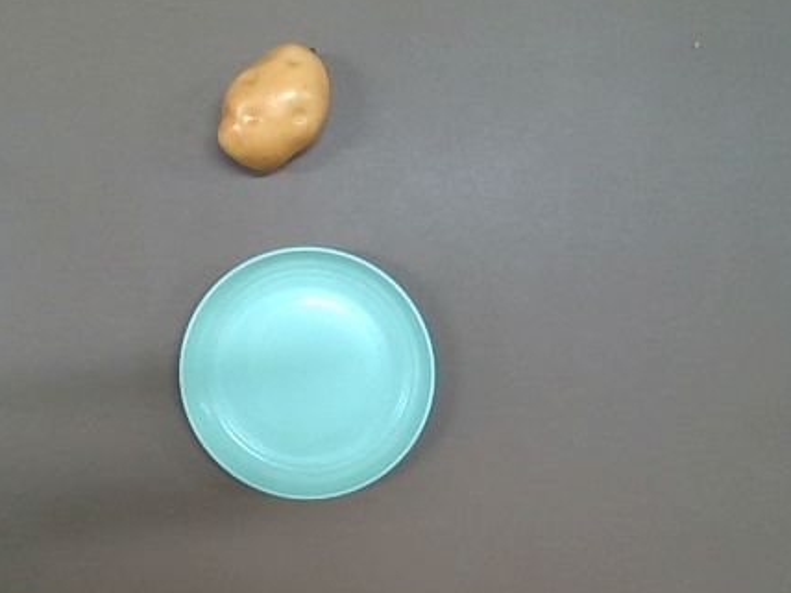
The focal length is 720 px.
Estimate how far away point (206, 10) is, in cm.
52.9
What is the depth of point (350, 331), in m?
0.564
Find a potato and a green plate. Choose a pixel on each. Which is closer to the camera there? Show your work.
Potato: at (276, 102), depth ≈ 49.3 cm
Green plate: at (305, 355), depth ≈ 56.8 cm
Compare the depths: 49.3 < 56.8
Closer to the camera: potato
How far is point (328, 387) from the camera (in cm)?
57.2
